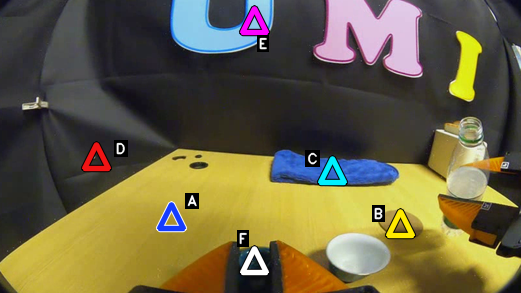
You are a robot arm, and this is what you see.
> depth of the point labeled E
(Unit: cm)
46.0 cm.
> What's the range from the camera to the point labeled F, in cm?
11.7 cm.
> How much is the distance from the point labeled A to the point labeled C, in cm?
43.1 cm.
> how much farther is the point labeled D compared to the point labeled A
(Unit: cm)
23.9 cm.
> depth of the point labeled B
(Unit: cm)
29.6 cm.
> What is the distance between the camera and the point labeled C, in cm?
55.0 cm.
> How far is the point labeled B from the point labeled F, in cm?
33.3 cm.
